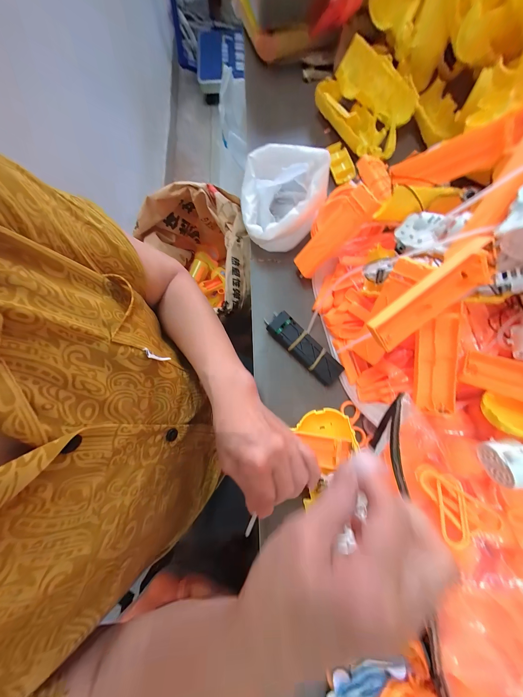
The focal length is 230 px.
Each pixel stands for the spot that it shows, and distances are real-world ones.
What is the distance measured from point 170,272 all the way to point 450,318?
0.298 metres

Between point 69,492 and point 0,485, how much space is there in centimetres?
4.2

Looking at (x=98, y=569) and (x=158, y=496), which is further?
(x=158, y=496)

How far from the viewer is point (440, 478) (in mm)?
203

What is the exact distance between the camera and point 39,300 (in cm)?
14.2

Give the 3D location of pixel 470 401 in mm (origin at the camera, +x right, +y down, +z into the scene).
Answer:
(218, 55, 237)

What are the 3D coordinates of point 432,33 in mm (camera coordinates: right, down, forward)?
(255, -471, 337)

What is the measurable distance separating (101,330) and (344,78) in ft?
1.642

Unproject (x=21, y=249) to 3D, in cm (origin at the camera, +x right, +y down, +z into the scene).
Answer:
(-15.1, -6.2, 14.2)

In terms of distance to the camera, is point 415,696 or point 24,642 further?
point 415,696

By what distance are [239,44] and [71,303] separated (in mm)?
1595

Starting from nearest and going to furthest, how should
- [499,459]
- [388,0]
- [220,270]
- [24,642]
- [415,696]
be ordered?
1. [24,642]
2. [499,459]
3. [415,696]
4. [388,0]
5. [220,270]

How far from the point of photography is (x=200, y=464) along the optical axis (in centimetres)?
28.3

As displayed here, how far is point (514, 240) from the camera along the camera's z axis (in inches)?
6.75

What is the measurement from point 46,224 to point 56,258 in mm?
25

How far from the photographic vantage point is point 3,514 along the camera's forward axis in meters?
0.120

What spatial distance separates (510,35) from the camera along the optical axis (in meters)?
0.284

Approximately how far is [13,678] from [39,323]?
0.197 m

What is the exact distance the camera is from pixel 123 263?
216mm

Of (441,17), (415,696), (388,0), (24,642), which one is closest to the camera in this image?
(24,642)

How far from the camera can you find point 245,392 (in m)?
0.235

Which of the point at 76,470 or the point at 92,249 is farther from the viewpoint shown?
the point at 92,249

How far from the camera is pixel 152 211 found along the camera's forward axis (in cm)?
64.2
